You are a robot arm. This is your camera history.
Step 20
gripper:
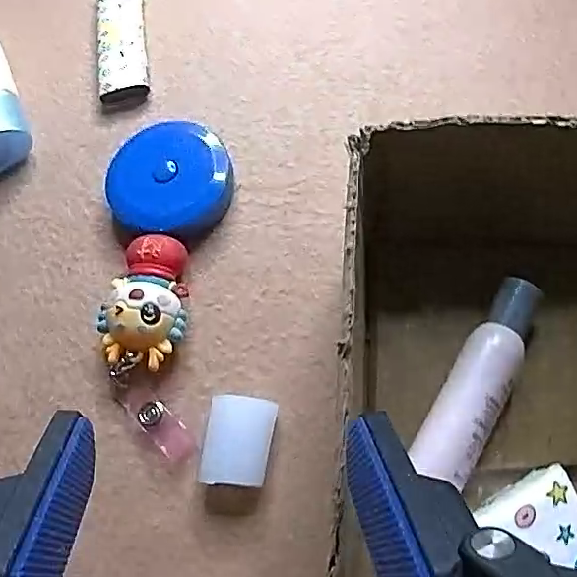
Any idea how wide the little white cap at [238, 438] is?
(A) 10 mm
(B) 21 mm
(B) 21 mm
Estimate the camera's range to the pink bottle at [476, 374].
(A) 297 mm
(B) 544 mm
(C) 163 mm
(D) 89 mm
(C) 163 mm
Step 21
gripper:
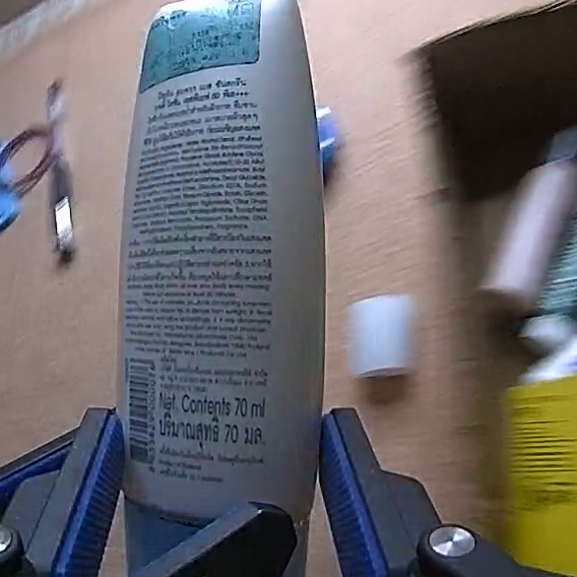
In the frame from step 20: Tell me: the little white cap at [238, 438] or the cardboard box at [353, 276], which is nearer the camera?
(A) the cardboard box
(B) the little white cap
(A) the cardboard box
